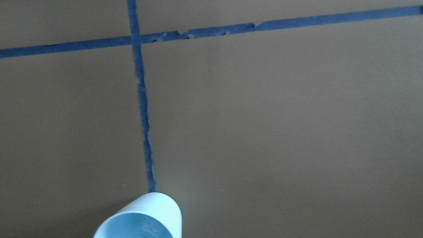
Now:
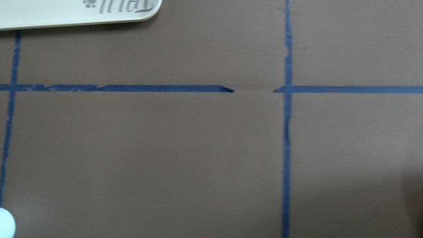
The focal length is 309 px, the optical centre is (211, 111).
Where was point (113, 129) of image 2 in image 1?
[281, 78]
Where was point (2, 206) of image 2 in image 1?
[157, 191]
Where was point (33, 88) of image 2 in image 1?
[164, 37]
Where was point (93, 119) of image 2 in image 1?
[253, 68]
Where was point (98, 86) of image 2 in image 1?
[253, 25]
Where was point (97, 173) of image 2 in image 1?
[269, 135]
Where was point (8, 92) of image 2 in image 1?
[131, 46]
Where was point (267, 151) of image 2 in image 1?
out of view
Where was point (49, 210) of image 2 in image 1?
[216, 186]
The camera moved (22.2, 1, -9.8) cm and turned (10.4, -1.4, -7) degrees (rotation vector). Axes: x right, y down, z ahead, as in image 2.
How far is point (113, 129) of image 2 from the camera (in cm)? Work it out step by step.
Same point in image 1: (281, 78)
Lens distortion: small
Corrected for the turn = (281, 78) rotated by (-10.4, 1.4, 7) degrees = (289, 143)
Shift in x = 289 - 113 = 176 px
Pixels from centre = 289 - 211 = 78 px
Depth = (focal length * move right - pixels from centre * move ahead) / shift = (309 * 22.2 - 78 * (-9.8)) / 176 = (6859.8 - (-764.4)) / 176 = 7624.2 / 176 = 43.3 cm
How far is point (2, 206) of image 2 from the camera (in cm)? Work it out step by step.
Same point in image 1: (157, 191)
Lens distortion: small
Corrected for the turn = (157, 191) rotated by (-10.4, 1.4, 7) degrees = (148, 246)
Shift in x = 148 - 2 = 146 px
Pixels from centre = 148 - 211 = -63 px
Depth = (focal length * move right - pixels from centre * move ahead) / shift = (309 * 22.2 - (-63) * (-9.8)) / 146 = (6859.8 - 617.4) / 146 = 6242.4 / 146 = 42.8 cm
